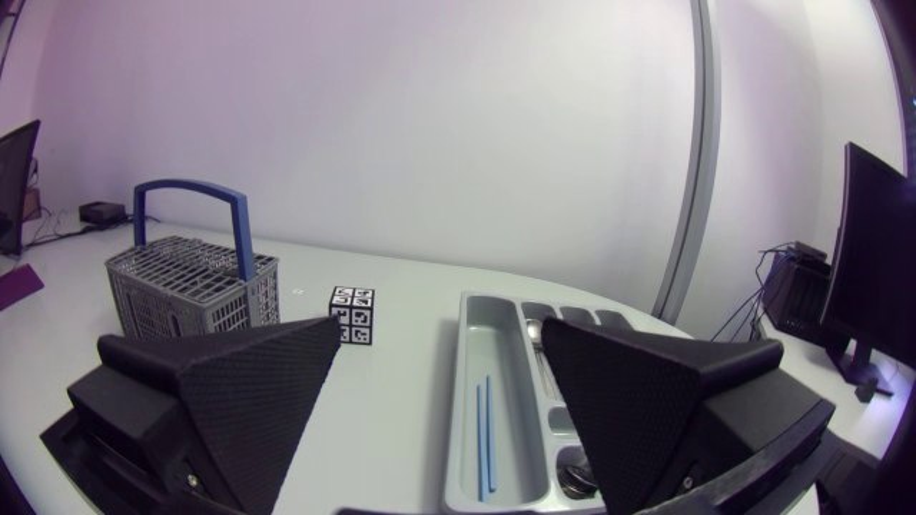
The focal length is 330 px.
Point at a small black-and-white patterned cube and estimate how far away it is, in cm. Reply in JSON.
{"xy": [351, 306], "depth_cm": 40.8}
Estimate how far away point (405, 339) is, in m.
0.46
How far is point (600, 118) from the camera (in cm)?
73.4
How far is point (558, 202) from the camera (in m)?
0.79
